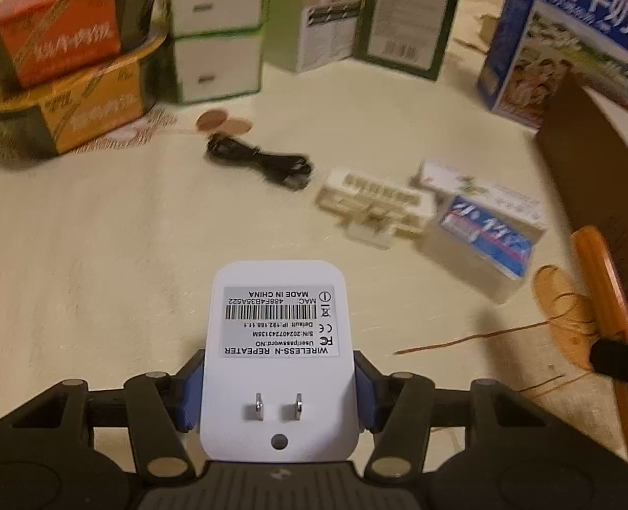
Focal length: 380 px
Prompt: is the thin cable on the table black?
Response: yes, it's black

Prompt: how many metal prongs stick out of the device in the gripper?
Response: two

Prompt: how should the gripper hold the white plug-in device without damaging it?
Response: Grip it by the sides of its casing and keep pressure off the metal prongs.

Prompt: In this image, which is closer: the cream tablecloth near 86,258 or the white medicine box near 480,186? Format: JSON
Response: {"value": "cream tablecloth"}

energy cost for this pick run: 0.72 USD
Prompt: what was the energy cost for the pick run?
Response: 0.72 USD

